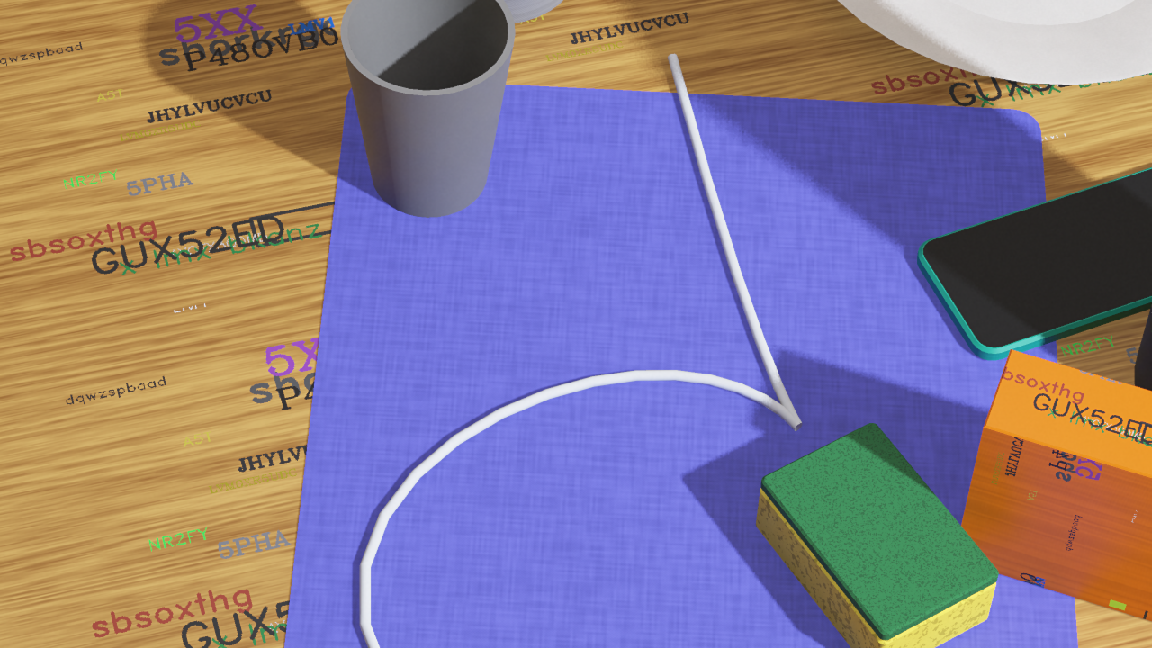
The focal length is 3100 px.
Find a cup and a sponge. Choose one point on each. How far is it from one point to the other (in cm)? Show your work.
Cup: at (428, 128), depth ≈ 132.5 cm
Sponge: at (875, 544), depth ≈ 124.2 cm
Gap across the image ≈ 25.1 cm
Depth gap = 132.5 − 124.2 = 8.3 cm
Straight-line distance = √(gap across the image² + depth gap²) = √(25.1² + 8.3²) = 26.4 cm
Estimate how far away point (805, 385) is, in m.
1.334
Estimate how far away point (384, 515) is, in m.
1.280
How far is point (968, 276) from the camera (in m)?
1.363
